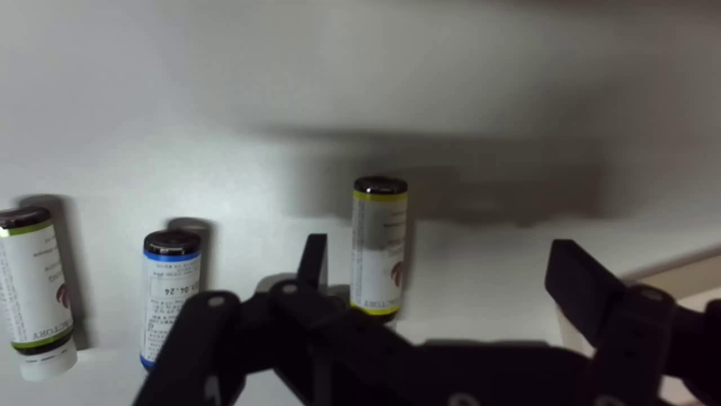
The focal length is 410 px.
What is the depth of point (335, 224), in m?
0.196
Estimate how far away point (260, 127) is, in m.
0.184
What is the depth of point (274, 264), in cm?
20.1
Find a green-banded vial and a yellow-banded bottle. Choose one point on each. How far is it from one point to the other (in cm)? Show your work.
Green-banded vial: at (34, 282), depth ≈ 18.1 cm
Yellow-banded bottle: at (379, 248), depth ≈ 17.4 cm
Offset in the image plane ≈ 15.1 cm
Depth offset = 18.1 - 17.4 = 0.7 cm
Distance = √(offset in the image plane² + depth offset²) = √(15.1² + 0.7²) = 15.1 cm
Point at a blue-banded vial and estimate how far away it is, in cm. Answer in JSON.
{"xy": [170, 287], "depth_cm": 18.1}
